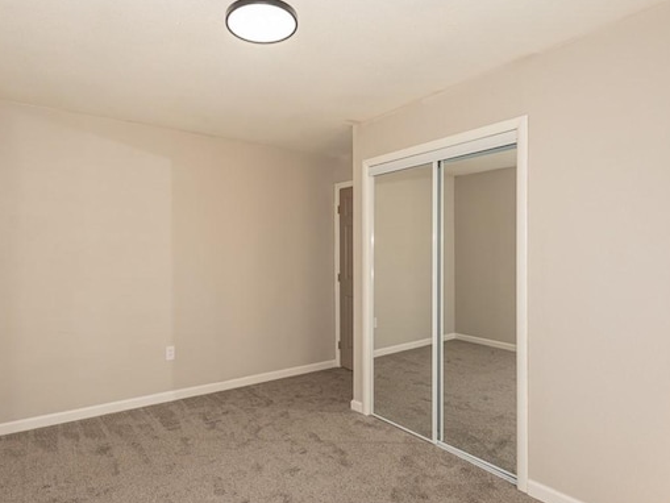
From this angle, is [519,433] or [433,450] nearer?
[519,433]

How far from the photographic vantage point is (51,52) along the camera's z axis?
2.46 metres

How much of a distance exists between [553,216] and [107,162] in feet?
11.1

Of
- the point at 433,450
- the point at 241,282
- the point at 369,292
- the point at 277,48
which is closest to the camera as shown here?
the point at 277,48

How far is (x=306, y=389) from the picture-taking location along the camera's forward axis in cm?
438

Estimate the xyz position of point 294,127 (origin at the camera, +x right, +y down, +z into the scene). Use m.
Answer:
(-0.36, -1.09, 3.94)

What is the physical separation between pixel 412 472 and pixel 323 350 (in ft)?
8.17

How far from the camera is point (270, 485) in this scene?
2602 mm

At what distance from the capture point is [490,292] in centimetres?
287

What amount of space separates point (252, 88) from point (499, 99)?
1.58 m

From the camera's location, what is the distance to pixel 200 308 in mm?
4256

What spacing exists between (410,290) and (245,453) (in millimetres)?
1620

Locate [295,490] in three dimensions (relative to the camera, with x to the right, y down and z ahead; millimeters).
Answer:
(-224, 1354, 2547)

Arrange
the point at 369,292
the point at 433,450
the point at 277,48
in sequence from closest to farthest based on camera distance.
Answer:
the point at 277,48, the point at 433,450, the point at 369,292

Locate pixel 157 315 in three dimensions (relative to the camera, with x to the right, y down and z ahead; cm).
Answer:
(-158, 57, 400)

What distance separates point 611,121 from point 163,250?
11.4 feet

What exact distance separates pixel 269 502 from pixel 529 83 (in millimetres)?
2708

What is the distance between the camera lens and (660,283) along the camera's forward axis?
1.97 metres

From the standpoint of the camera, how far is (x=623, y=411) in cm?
209

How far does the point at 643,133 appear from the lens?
6.62ft

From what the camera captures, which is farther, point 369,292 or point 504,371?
point 369,292

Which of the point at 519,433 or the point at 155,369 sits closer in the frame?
the point at 519,433

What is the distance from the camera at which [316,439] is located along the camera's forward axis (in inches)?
127
